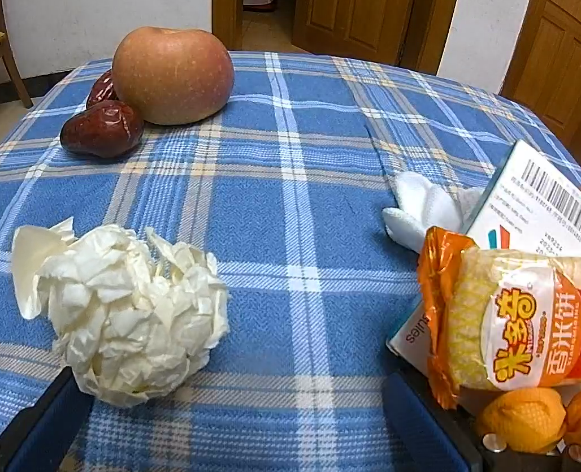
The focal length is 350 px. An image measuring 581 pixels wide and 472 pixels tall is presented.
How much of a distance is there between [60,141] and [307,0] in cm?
212.8

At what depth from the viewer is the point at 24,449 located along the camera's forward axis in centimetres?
5.1

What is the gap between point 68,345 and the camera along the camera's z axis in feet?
0.255

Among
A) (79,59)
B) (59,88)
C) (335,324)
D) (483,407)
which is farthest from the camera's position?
(79,59)

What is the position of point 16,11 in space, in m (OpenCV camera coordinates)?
(-1.192, -1.115, 0.979)

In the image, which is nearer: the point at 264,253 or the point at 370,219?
the point at 264,253

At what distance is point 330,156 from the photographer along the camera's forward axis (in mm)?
201

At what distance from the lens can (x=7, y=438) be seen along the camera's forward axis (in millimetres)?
51

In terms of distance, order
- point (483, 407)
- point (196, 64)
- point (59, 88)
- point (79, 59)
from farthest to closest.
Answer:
point (79, 59) → point (59, 88) → point (196, 64) → point (483, 407)

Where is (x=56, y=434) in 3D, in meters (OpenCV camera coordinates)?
(-0.062, 0.053, 0.067)

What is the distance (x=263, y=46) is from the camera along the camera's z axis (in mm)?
1982

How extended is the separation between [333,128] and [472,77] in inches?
60.85

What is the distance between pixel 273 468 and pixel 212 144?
17.0cm

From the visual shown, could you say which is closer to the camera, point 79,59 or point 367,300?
point 367,300

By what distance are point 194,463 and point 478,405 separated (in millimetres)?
87

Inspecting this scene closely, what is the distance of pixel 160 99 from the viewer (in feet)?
0.591

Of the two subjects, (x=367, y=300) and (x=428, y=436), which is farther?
(x=367, y=300)

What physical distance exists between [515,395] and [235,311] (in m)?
0.099

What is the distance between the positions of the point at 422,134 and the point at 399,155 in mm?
47

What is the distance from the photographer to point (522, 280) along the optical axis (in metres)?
0.074

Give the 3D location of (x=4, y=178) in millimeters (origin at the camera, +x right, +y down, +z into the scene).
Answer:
(-178, -43, 163)

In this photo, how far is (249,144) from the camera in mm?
200

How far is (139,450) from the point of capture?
8.7 centimetres
